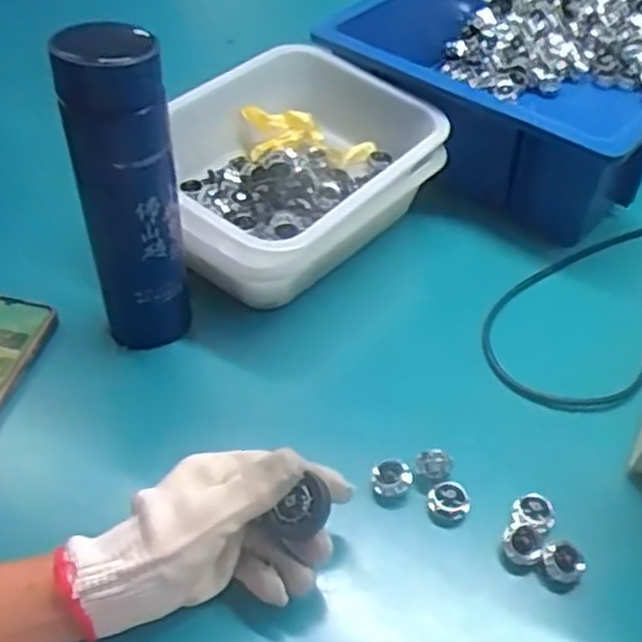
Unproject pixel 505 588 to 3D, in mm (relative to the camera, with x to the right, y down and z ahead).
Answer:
(113, 164, 480)

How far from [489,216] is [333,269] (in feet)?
0.554

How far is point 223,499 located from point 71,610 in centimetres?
9.7

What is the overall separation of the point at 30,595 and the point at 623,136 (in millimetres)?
561

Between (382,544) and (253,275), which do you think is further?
(253,275)

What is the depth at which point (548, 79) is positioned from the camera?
90.9 centimetres

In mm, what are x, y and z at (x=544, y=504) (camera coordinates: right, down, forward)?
(144, 118, 505)

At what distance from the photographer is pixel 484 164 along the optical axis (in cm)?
70.3

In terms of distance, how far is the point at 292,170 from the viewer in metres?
0.702

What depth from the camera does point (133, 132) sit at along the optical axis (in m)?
0.504

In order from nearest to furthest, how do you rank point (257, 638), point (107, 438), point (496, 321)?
point (257, 638) < point (107, 438) < point (496, 321)

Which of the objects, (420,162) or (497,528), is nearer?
(497,528)

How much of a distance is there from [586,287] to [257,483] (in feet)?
1.218

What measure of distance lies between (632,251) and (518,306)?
5.54 inches

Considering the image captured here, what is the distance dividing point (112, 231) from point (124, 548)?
234mm

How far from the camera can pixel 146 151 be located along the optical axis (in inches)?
20.30

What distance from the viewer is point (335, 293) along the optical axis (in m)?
0.658

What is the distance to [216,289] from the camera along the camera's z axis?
0.663 m

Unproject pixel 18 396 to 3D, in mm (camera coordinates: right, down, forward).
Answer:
(-226, 57, 595)

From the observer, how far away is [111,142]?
1.669 ft

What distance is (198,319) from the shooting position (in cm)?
64.5

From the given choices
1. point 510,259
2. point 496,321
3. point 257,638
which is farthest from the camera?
point 510,259

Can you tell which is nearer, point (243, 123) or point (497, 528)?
point (497, 528)
